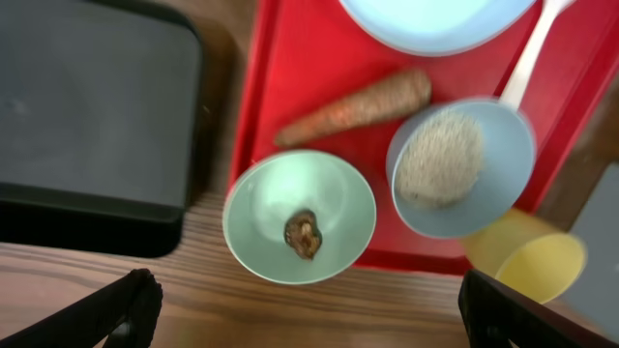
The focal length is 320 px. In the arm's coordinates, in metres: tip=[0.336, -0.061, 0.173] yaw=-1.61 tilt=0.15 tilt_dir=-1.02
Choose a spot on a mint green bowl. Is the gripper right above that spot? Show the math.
Mint green bowl: pixel (304, 179)
Spot straight below the gripper: (282, 140)
Error right in the image ≈ 0.018 m
Error up in the image ≈ -0.036 m
Image right, in the arm's axes = (cos(yaw), sin(yaw)) = (cos(-1.61), sin(-1.61)) = (-0.039, -0.999)
Image up, in the arm's axes = (-sin(yaw), cos(yaw)) = (0.999, -0.039)
Move = error right · image right + error up · image up = 0.018 · (-0.039, -0.999) + (-0.036) · (0.999, -0.039) = (-0.037, -0.017) m
Goal = tip + move = (0.336, -0.061) + (-0.037, -0.017) = (0.299, -0.078) m
Length of the move = √((-0.037)² + (-0.017)²) = 0.041 m
Lined up (within 0.02 m)? 0.041 ≥ 0.02, so no
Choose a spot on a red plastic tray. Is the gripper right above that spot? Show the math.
Red plastic tray: pixel (316, 58)
Spot straight below the gripper: (282, 140)
Error right in the image ≈ 0.028 m
Error up in the image ≈ 0.062 m
Image right, in the arm's axes = (cos(yaw), sin(yaw)) = (cos(-1.61), sin(-1.61)) = (-0.039, -0.999)
Image up, in the arm's axes = (-sin(yaw), cos(yaw)) = (0.999, -0.039)
Move = error right · image right + error up · image up = 0.028 · (-0.039, -0.999) + 0.062 · (0.999, -0.039) = (0.061, -0.030) m
Goal = tip + move = (0.336, -0.061) + (0.061, -0.030) = (0.397, -0.091) m
Length of the move = √(0.061² + (-0.030)²) = 0.068 m
Lined up (within 0.02 m)? 0.068 ≥ 0.02, so no
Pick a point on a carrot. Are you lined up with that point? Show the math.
Carrot: pixel (392, 98)
Spot straight below the gripper: (282, 140)
Error right in the image ≈ 0.080 m
Error up in the image ≈ 0.036 m
Image right, in the arm's axes = (cos(yaw), sin(yaw)) = (cos(-1.61), sin(-1.61)) = (-0.039, -0.999)
Image up, in the arm's axes = (-sin(yaw), cos(yaw)) = (0.999, -0.039)
Move = error right · image right + error up · image up = 0.080 · (-0.039, -0.999) + 0.036 · (0.999, -0.039) = (0.033, -0.081) m
Goal = tip + move = (0.336, -0.061) + (0.033, -0.081) = (0.369, -0.142) m
Length of the move = √(0.033² + (-0.081)²) = 0.087 m
Lined up (within 0.02 m)? 0.087 ≥ 0.02, so no
